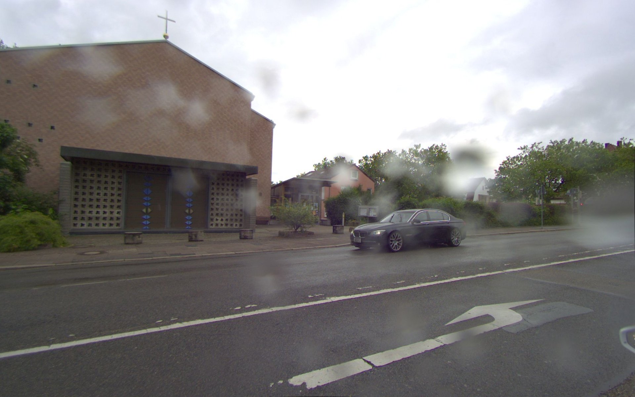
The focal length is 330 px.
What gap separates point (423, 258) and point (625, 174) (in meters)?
50.2

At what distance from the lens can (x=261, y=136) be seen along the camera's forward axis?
1110 inches

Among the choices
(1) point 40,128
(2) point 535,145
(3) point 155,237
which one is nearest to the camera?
(3) point 155,237

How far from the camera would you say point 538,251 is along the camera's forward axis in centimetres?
1007

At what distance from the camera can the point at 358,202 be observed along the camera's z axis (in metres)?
29.9

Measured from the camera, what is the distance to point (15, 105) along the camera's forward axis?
17693mm

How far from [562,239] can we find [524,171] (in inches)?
1678

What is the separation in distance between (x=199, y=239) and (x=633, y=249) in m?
15.3

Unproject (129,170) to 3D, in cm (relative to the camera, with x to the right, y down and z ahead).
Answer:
(-1029, -159, 1760)

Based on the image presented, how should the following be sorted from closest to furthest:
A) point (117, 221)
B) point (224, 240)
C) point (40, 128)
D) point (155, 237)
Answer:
point (224, 240), point (155, 237), point (117, 221), point (40, 128)

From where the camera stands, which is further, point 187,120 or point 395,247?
point 187,120

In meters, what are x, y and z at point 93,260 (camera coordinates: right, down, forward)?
(-6.27, 1.58, 9.01)

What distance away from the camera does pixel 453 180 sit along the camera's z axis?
46124 millimetres

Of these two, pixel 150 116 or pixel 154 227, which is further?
pixel 150 116

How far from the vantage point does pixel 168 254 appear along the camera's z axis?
33.5ft

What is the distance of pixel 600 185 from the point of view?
44.1 meters

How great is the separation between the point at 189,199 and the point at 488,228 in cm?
1875

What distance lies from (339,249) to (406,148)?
2366 inches

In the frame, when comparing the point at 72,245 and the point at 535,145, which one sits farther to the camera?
the point at 535,145

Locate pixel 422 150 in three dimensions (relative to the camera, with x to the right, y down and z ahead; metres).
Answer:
(20.09, -9.50, 64.01)

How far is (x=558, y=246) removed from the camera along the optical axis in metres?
11.3

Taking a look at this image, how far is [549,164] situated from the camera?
47475 millimetres

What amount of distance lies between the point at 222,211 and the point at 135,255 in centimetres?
1050
